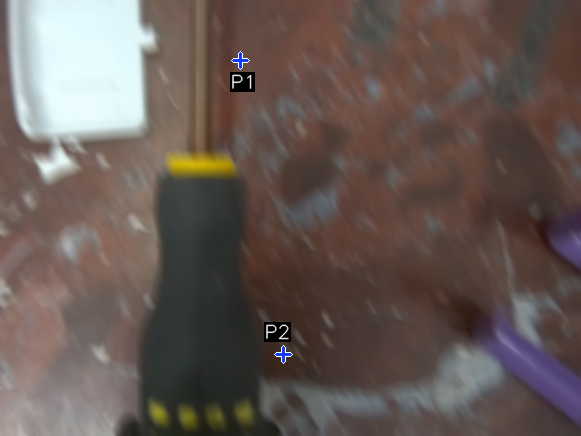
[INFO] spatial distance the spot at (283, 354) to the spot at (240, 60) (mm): 80
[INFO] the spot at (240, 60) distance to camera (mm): 115
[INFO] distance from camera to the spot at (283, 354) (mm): 120
